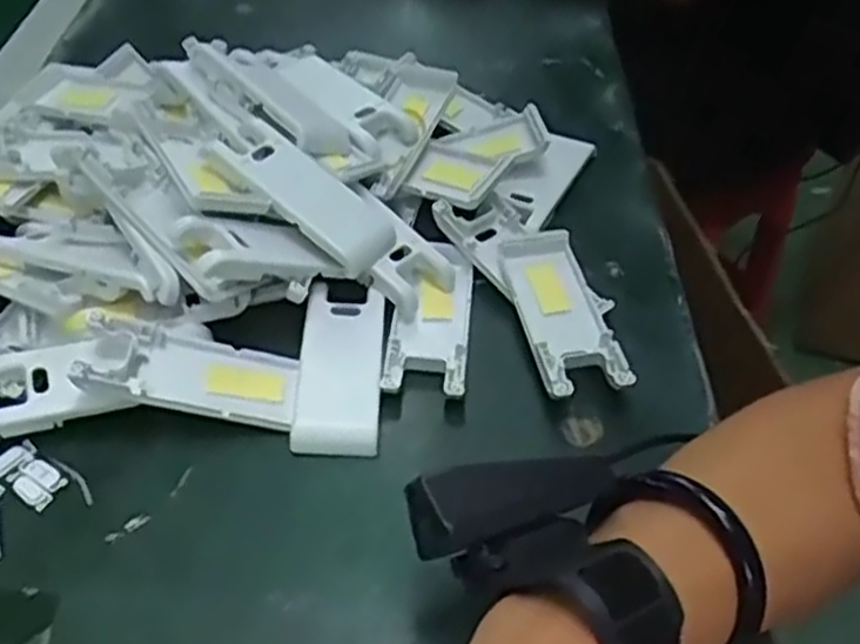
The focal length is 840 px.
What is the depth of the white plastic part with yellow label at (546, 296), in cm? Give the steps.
Edges: (493, 197), (618, 389)
True span ~ 11.8 cm
Apparent span = sqrt((618 - 493)**2 + (389 - 197)**2) = 229 px
Depth = focal length * true span / apparent span = 840 * 11.8 / 229 = 43.3 cm
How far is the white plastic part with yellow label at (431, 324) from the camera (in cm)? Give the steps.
Edges: (454, 247), (443, 392)
True span ~ 7.4 cm
Apparent span = sqrt((454 - 443)**2 + (392 - 247)**2) = 145 px
Depth = focal length * true span / apparent span = 840 * 7.4 / 145 = 42.9 cm
